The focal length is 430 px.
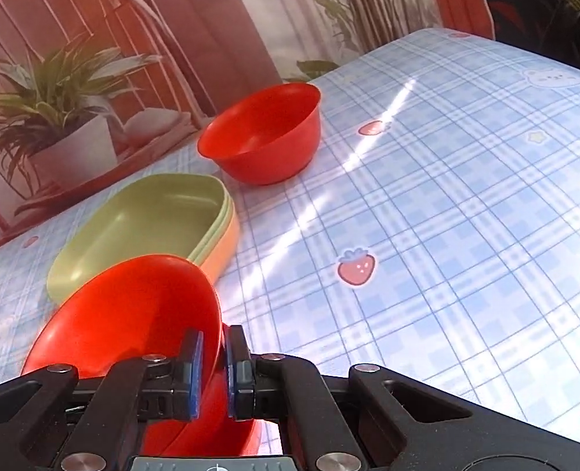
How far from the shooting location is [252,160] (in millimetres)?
331

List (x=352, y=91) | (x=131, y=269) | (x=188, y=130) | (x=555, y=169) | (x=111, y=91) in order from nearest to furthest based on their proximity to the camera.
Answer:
(x=131, y=269) → (x=555, y=169) → (x=352, y=91) → (x=111, y=91) → (x=188, y=130)

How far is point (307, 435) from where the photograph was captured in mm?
66

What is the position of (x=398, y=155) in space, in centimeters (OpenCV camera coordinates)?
(8.8, -6.3, 33.7)

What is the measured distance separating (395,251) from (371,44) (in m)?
0.473

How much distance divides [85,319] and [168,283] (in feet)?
0.156

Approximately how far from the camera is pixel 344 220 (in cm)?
30.6

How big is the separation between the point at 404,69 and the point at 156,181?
288 millimetres

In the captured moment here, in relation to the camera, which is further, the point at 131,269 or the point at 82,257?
the point at 82,257

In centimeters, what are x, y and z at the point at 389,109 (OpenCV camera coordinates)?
(9.7, -11.8, 39.3)

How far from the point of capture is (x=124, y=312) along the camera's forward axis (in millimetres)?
189

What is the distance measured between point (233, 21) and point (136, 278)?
1.628 ft

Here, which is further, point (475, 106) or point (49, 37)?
point (49, 37)

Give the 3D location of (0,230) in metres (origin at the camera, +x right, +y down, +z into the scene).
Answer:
(-0.505, -0.009, 0.643)

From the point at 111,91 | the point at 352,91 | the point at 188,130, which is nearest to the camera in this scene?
the point at 352,91

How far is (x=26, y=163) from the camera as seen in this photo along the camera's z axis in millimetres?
586

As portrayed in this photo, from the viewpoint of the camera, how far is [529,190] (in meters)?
0.257

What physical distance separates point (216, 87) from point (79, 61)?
0.207 metres

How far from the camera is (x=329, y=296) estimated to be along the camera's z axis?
0.859 feet

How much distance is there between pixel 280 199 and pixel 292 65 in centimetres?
34.9

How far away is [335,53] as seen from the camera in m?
0.623

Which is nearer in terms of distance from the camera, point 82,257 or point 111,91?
point 82,257

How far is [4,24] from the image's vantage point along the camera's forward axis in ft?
1.490
